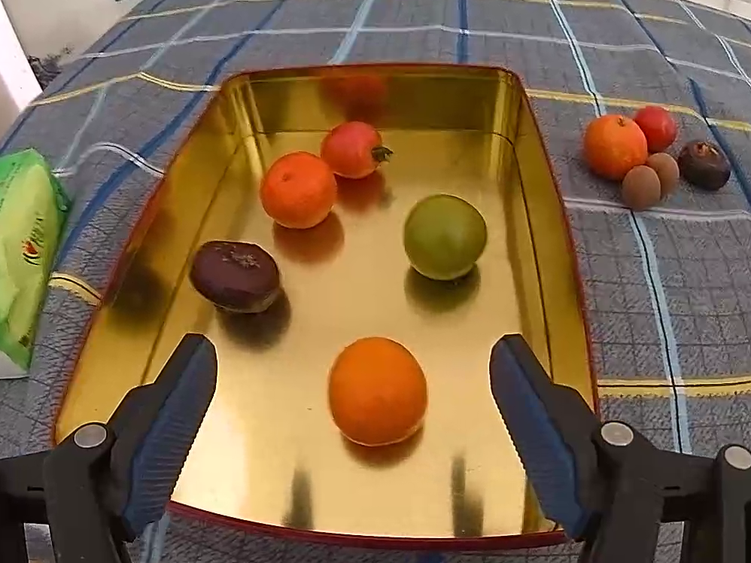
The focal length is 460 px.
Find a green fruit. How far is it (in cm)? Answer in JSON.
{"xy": [446, 229], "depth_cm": 19.3}
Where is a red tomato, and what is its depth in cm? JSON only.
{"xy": [354, 152], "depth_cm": 24.7}
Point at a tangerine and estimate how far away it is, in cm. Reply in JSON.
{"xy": [375, 383], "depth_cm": 14.8}
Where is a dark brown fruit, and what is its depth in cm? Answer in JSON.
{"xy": [237, 278], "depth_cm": 18.8}
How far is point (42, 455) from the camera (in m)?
0.066
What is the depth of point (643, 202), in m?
0.220
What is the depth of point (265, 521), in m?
0.145
